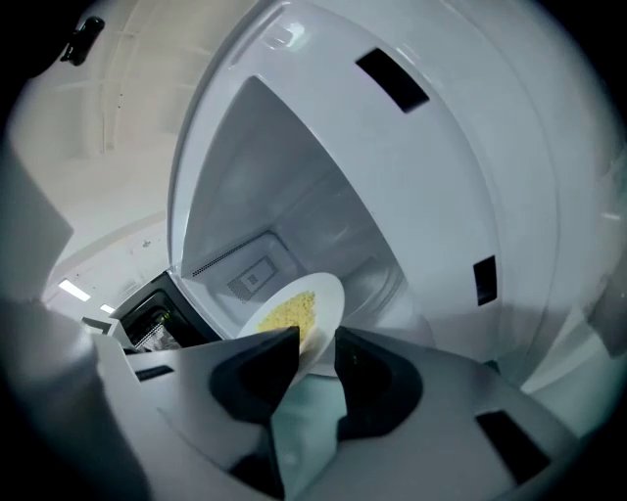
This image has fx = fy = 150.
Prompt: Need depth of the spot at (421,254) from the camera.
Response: 52 millimetres

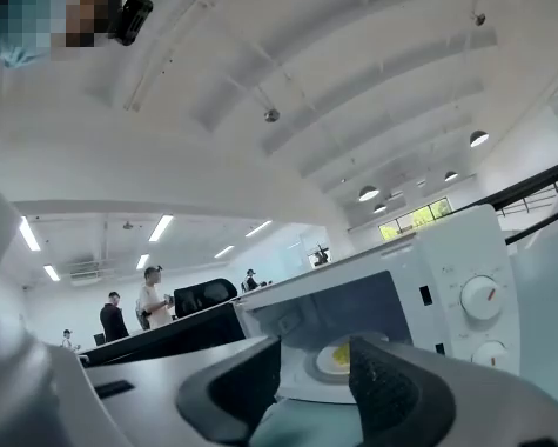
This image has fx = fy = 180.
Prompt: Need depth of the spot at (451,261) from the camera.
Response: 113 millimetres

